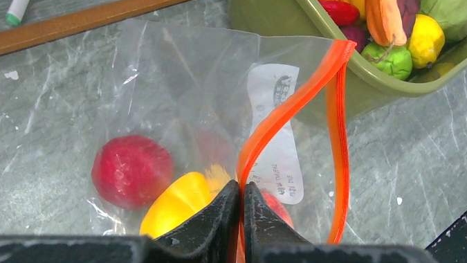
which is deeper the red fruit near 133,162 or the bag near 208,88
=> The bag is more distant.
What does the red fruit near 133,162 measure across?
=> roughly 7.3 cm
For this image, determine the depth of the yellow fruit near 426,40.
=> Close to 37.0 cm.
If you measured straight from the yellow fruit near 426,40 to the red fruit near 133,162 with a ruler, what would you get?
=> Looks like 37.3 cm.
